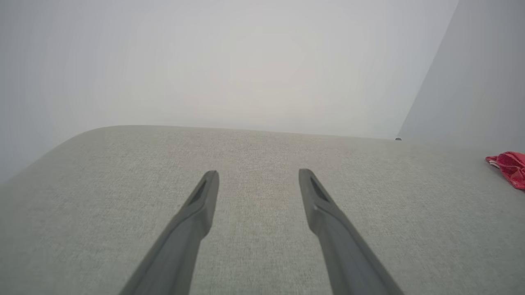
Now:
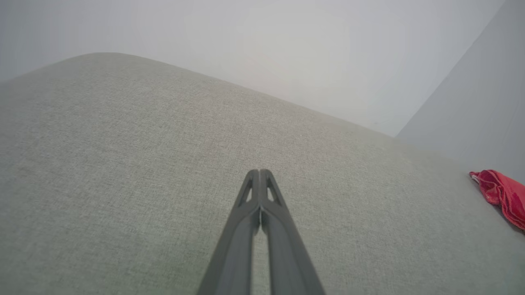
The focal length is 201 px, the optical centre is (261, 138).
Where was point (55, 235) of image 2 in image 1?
out of view
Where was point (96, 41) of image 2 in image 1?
[84, 119]
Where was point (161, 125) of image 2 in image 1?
[153, 203]
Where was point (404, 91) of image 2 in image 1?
[392, 90]
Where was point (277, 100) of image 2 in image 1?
[268, 136]
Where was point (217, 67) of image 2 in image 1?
[204, 114]
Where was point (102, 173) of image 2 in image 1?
[98, 280]
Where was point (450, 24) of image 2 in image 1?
[417, 17]
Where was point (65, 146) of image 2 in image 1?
[58, 256]
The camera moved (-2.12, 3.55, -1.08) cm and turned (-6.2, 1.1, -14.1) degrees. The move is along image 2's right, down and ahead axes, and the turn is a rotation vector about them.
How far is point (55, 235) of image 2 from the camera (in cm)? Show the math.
Same point in image 1: out of view, so can't triangulate
Estimated depth ≈ 14.1 cm
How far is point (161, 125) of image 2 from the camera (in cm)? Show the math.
Same point in image 1: (153, 203)
Lens distortion: small
Without the rotation = (153, 203) rotated by (6.2, -1.1, 14.1) degrees = (141, 152)
Shift in y = 152 - 125 = 27 px
Pixels from centre = 152 - 138 = 14 px
Depth = (focal length × move down - pixels from centre × move ahead) / shift = (201 × 3.55 - 14 × (-1.08)) / 27 = (713.55 - (-15.12)) / 27 = 728.67 / 27 = 27.0 cm
